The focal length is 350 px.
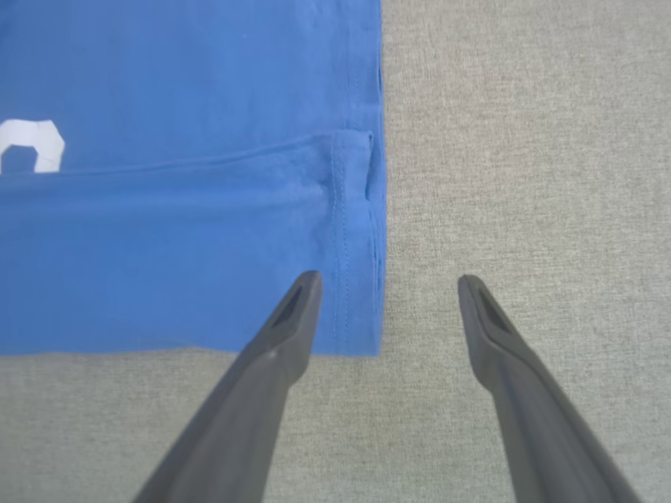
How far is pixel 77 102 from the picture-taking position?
8.19 inches

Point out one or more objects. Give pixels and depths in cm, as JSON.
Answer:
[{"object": "garment", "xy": [138, 244], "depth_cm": 18.5}]

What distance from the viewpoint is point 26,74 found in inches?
8.72

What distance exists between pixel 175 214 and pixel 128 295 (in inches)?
1.84

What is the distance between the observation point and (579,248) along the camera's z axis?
0.145 meters

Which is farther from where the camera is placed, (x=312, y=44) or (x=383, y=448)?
(x=312, y=44)

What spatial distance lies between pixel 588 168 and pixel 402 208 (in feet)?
0.295

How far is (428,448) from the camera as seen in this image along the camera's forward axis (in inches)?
5.88

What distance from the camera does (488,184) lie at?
15.5 cm

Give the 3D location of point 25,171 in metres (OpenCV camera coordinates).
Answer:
(-0.174, -0.045, 0.207)

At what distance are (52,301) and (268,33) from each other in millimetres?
182

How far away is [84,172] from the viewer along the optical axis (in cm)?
19.7

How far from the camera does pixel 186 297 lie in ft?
0.577

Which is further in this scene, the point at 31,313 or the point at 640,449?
the point at 31,313

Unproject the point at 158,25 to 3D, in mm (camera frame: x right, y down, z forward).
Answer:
(-103, -132, 208)

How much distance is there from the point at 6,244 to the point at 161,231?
95 mm

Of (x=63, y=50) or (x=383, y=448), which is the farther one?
(x=63, y=50)

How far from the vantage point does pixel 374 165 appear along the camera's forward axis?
0.537ft
